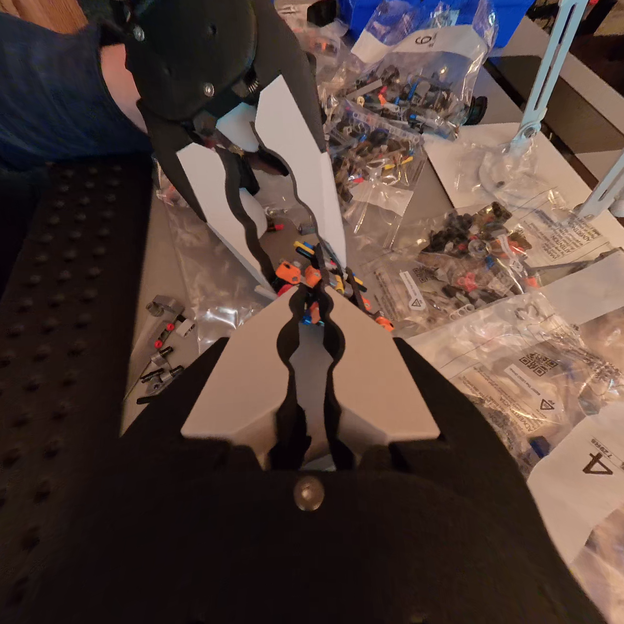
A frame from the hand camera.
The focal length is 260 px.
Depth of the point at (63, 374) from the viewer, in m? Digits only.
0.181

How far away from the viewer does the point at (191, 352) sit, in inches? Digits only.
8.3

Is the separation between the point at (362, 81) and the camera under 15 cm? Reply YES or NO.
NO.

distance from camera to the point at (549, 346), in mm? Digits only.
199

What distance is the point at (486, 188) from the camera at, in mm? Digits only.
291

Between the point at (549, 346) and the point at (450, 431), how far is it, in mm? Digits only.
199

